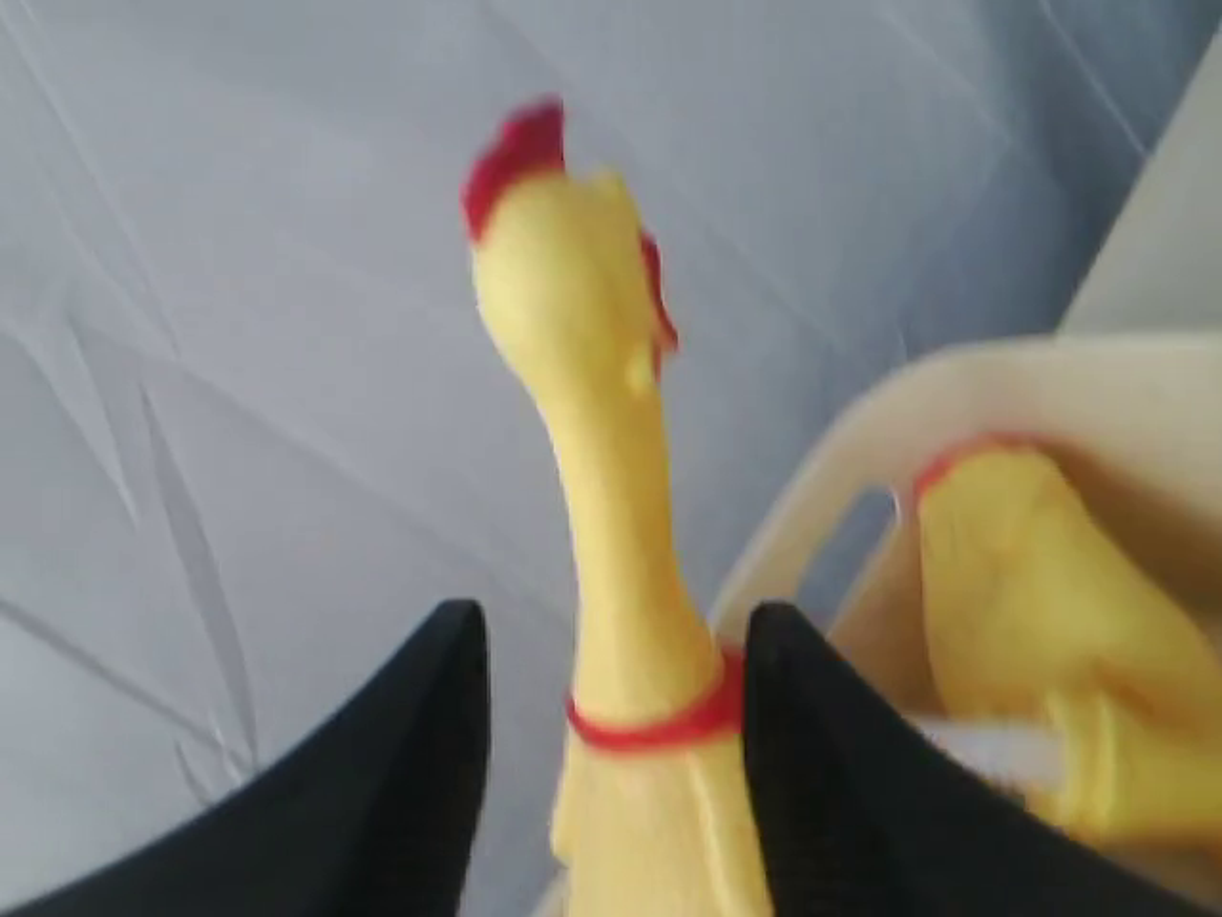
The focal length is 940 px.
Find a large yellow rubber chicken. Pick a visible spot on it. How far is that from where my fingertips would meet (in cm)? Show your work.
Where the fingertips would meet: pixel (621, 666), depth ≈ 12.0 cm
Large yellow rubber chicken: pixel (1051, 629), depth ≈ 30.1 cm
Forward = object depth - fingertip depth = 30.1 - 12.0 = 18.1 cm
Right of the fingertips ≈ 13.9 cm
Down from the fingertips ≈ 3.6 cm
Distance = sqrt(forward^2 + right^2 + down^2) = sqrt(18.1^2 + 13.9^2 + 3.6^2) = 23.1 cm
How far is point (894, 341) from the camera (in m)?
0.637
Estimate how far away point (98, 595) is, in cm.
38.5
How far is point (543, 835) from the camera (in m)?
0.501
